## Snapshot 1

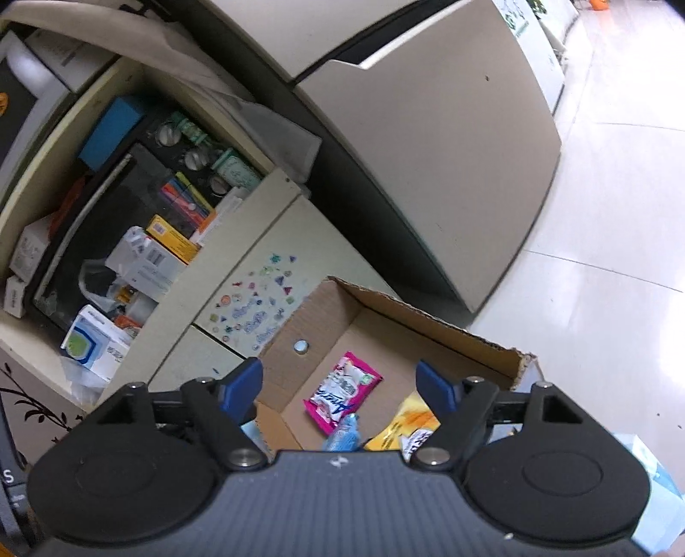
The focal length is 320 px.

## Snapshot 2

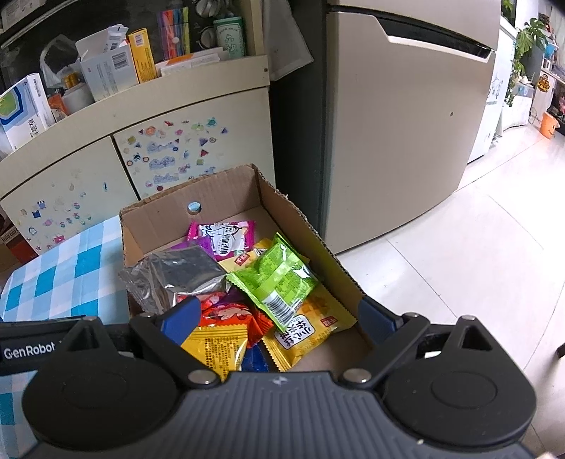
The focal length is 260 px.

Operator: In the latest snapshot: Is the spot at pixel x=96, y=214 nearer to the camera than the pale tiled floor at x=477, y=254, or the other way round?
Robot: the spot at pixel x=96, y=214
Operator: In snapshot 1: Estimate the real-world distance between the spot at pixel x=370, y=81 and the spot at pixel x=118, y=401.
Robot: 449 mm
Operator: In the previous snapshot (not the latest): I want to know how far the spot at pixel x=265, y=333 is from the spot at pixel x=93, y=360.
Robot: 307 mm
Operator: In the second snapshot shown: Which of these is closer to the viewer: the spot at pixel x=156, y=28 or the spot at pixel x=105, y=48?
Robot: the spot at pixel x=105, y=48
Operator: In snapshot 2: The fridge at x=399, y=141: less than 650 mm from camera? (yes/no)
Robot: yes
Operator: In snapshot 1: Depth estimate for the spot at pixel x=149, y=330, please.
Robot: 417 mm
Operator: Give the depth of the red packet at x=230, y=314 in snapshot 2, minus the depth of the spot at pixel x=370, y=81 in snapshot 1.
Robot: -180 mm
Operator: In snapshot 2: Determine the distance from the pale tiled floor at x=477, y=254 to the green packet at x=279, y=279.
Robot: 715 mm
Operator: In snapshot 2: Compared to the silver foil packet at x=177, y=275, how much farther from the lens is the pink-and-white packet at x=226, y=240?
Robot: 115 mm
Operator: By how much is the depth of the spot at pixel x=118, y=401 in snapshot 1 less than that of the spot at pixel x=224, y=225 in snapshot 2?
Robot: 262 mm
